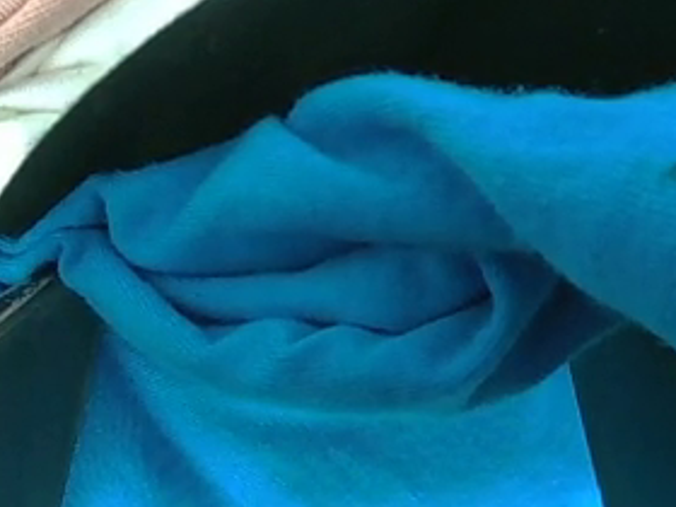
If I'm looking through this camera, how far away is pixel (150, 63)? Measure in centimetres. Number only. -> 11.4
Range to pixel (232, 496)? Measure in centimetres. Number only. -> 14.9
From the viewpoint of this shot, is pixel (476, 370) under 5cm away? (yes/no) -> no
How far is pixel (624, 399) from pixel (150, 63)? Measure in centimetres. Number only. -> 7.2
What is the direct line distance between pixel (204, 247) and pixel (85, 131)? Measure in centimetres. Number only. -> 2.2
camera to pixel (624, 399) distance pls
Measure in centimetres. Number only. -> 12.1
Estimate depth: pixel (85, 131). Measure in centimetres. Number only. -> 11.8
